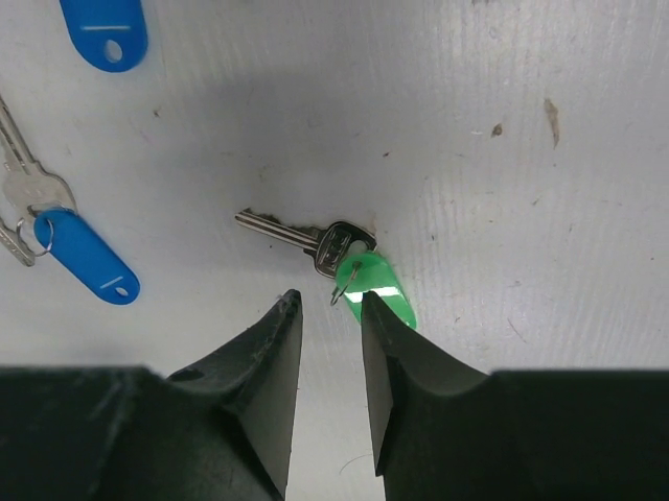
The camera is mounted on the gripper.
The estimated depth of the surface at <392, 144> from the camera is 13.3 centimeters.
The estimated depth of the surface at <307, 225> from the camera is 15.1 centimeters.
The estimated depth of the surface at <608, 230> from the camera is 14.2 centimeters.
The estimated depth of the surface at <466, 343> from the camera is 17.5 centimeters.
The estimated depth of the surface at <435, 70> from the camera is 12.0 centimeters.
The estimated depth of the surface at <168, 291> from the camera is 17.4 centimeters.
